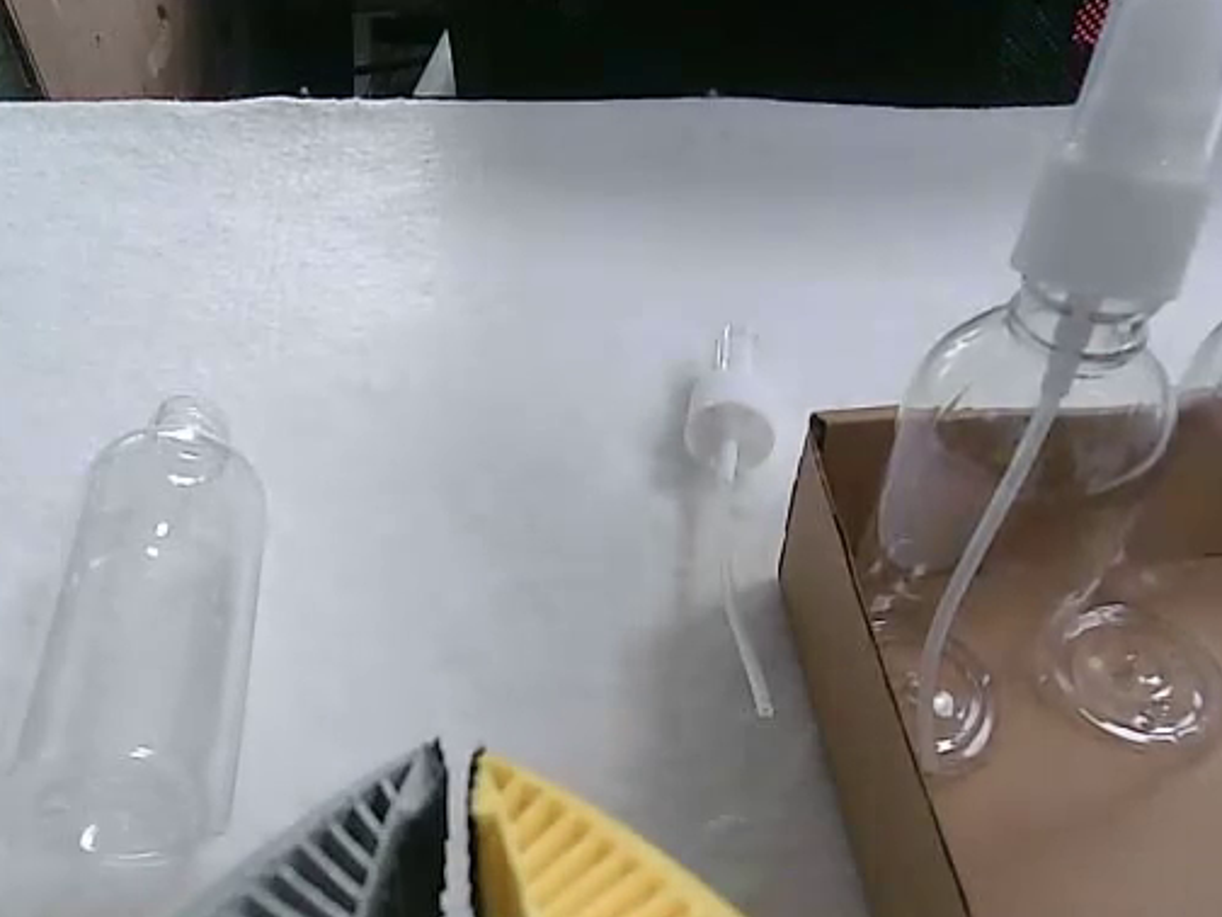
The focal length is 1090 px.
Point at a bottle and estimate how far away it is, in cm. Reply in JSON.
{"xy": [129, 736], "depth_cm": 23.9}
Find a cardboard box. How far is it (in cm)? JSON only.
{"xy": [1089, 906], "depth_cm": 21.0}
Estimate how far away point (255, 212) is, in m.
0.386
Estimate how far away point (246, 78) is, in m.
1.394
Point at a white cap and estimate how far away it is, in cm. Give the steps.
Location: (1116, 212)
Endpoints: (1077, 101), (1212, 146)
Apparent size = √((1212 - 1077)² + (146 - 101)²) = 142 px
Physical size ≈ 2.0 cm
Distance from the camera = focal length · physical size / apparent size = 1090 · 2.0 / 142 = 15.4 cm
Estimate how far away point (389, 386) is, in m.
0.319
